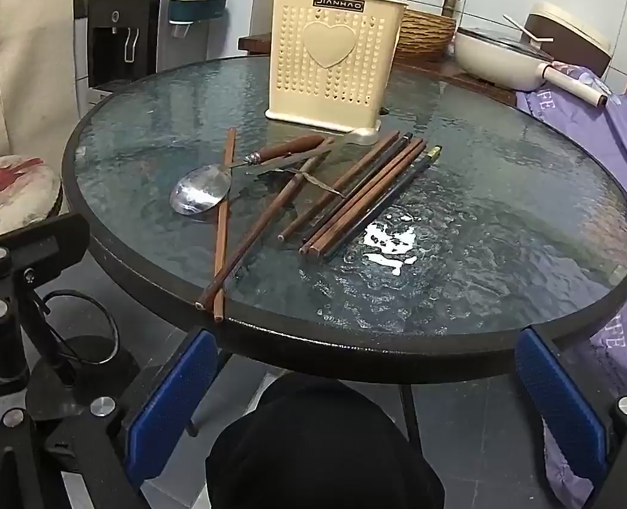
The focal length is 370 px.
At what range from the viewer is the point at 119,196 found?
265mm

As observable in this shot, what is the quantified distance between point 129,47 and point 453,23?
941 mm

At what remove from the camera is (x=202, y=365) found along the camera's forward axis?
10.0 cm

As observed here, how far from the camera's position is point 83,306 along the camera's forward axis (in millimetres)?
1005

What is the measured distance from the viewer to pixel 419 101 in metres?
0.551

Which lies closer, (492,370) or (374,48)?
(492,370)

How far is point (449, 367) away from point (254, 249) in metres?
0.137

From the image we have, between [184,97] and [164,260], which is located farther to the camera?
[184,97]

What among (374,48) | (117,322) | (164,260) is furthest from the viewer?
(117,322)

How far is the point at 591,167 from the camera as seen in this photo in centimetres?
44.0

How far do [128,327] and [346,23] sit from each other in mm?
990

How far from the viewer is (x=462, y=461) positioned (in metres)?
0.744

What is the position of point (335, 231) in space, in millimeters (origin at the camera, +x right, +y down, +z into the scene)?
(15, -15, 243)

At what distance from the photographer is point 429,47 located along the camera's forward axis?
86.2 centimetres

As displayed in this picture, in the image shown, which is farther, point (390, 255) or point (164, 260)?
point (390, 255)

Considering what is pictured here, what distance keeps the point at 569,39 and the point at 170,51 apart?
116.8 centimetres

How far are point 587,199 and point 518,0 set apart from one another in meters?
1.048

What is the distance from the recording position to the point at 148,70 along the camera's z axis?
87.4 cm

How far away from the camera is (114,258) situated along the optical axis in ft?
0.683

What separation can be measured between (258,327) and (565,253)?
0.824 feet

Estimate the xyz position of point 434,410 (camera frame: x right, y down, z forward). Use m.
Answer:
(0.299, 0.411, 0.861)

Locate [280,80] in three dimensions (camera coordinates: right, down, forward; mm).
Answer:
(-41, -192, 379)

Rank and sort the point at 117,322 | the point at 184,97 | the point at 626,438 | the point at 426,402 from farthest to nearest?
1. the point at 117,322
2. the point at 426,402
3. the point at 184,97
4. the point at 626,438
